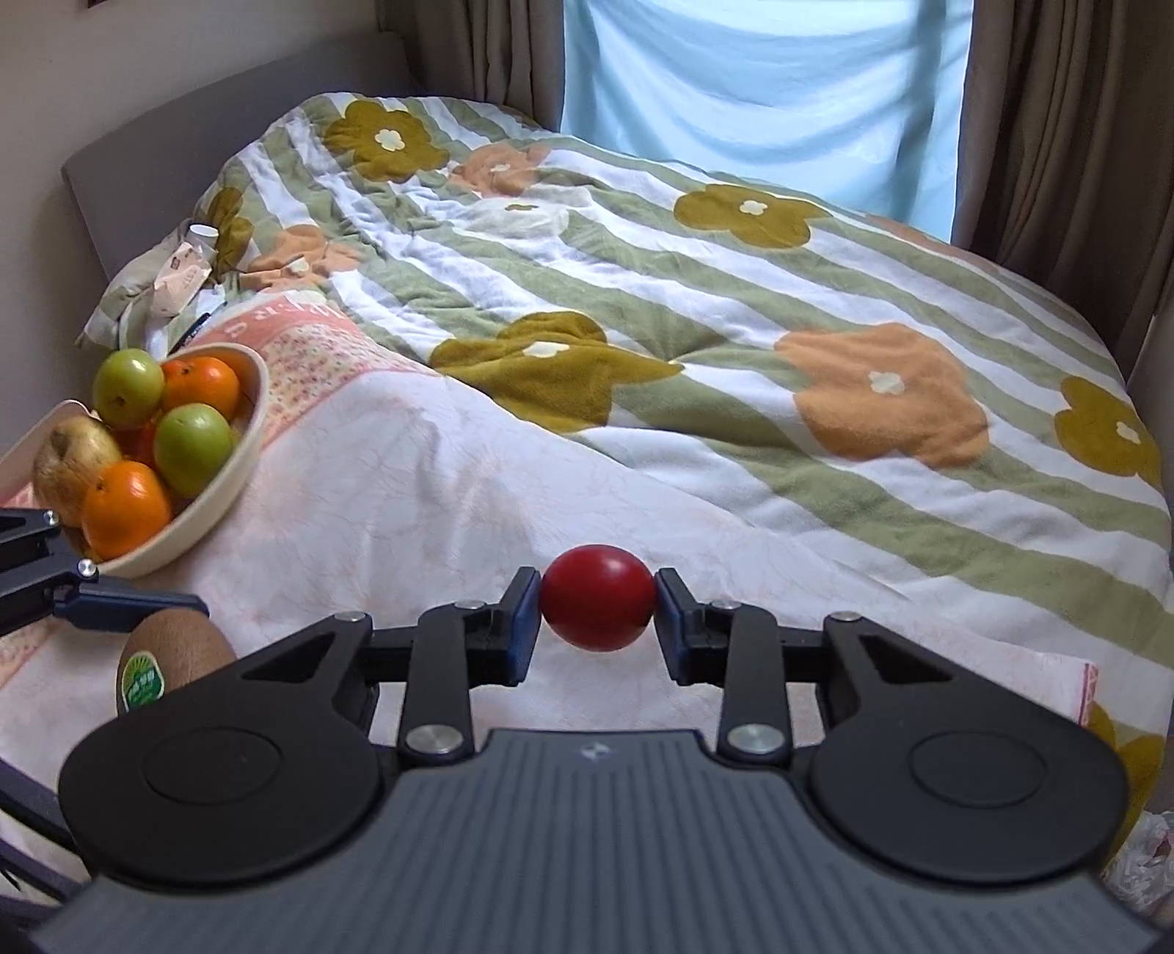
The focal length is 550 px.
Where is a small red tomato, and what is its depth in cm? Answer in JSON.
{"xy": [599, 607], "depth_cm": 12.9}
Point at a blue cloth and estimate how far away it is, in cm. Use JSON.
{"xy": [764, 96], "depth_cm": 111.0}
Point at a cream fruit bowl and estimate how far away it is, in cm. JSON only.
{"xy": [221, 485], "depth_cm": 23.3}
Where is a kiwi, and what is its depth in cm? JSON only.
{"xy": [173, 661], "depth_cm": 10.9}
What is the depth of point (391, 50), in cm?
127.2
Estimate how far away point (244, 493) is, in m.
0.269
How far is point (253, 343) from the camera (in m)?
0.370
